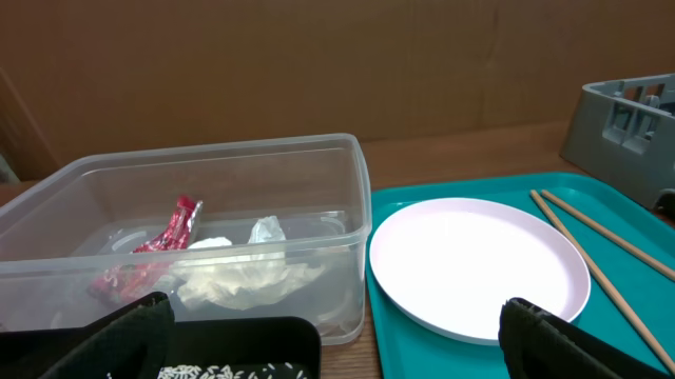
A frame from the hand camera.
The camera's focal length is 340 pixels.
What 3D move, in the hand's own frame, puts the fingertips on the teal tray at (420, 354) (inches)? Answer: right: 2.5, then down: 6.1, then forward: 4.2
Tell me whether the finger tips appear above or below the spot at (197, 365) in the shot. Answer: Above
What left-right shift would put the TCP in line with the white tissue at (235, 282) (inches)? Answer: left: 2.9
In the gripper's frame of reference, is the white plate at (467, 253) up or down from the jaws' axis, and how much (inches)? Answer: down: 5.3
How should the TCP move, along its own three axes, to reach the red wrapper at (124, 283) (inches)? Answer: left: 5.8, then down: 3.6, then forward: 4.4
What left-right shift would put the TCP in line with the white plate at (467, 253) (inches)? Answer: right: 5.1
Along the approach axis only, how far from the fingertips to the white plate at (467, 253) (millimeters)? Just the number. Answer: 209
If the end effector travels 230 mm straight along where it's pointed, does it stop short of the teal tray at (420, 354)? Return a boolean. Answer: False
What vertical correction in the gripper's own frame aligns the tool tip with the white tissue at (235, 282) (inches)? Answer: down: 3.7
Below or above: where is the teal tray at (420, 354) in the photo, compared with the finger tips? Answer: Below
